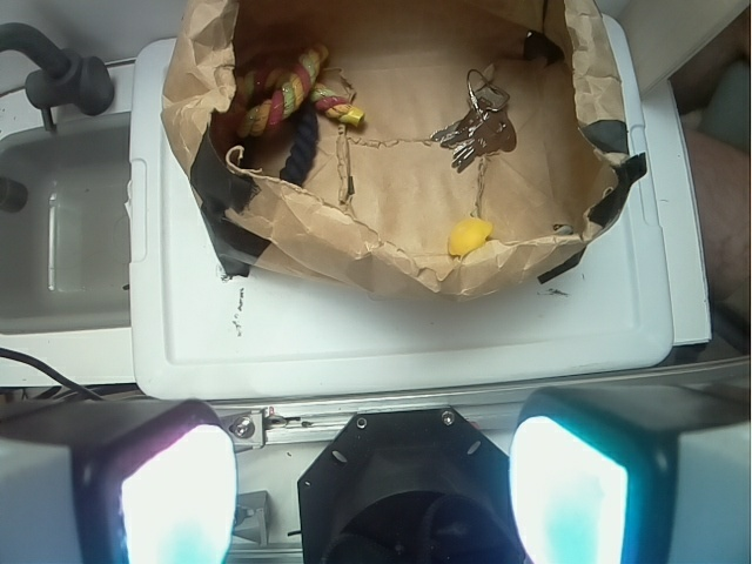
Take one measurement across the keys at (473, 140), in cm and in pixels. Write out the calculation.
Physical size ≈ 7.2 cm
Edges: (457, 169), (503, 89)
Size in pixels = sqrt((503 - 457)^2 + (169 - 89)^2) = 92 px
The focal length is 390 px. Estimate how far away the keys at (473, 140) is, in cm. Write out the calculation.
Distance = focal length * physical size / size in pixels = 390 * 7.2 / 92 = 30.5 cm
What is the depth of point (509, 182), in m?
0.291
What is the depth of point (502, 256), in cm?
17.0
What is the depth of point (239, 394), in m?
0.287
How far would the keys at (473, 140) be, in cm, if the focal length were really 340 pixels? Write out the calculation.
Distance = focal length * physical size / size in pixels = 340 * 7.2 / 92 = 26.6 cm
